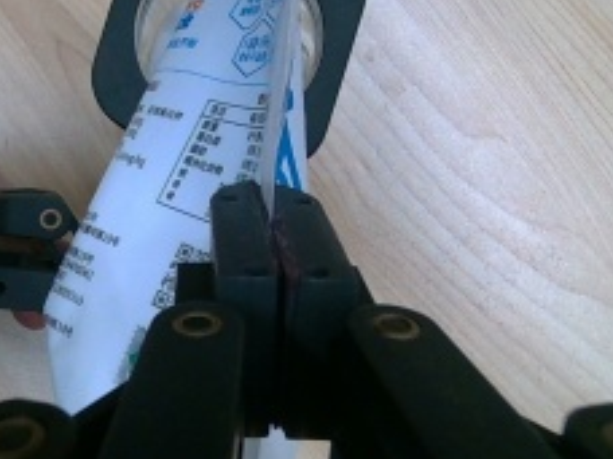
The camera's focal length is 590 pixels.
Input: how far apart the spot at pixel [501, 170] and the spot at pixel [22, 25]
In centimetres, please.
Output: around 21.9 cm
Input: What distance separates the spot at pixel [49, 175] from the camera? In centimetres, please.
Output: around 24.0 cm
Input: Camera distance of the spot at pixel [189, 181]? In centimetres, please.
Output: around 13.1 cm
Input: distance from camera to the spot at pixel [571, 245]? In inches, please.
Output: around 10.9 in
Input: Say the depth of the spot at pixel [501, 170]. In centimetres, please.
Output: around 27.2 cm
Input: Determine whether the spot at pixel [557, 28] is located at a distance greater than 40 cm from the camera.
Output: no
